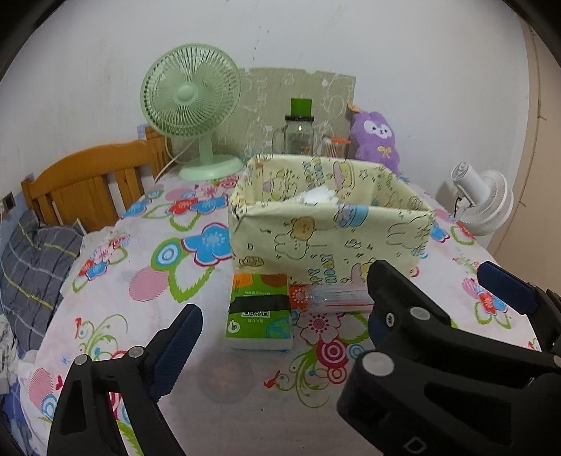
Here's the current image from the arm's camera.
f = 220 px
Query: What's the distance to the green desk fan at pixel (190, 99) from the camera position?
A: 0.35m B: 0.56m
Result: A
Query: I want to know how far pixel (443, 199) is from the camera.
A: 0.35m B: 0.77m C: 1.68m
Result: B
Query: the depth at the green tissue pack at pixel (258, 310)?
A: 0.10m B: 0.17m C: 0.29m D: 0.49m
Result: B
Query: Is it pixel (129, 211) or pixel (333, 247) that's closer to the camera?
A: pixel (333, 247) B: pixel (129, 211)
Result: A
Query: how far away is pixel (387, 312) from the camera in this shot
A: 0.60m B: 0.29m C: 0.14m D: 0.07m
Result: D
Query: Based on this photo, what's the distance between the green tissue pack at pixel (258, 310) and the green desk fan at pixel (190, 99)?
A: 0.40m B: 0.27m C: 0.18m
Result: A
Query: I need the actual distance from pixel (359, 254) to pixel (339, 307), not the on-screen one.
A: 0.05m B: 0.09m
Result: A
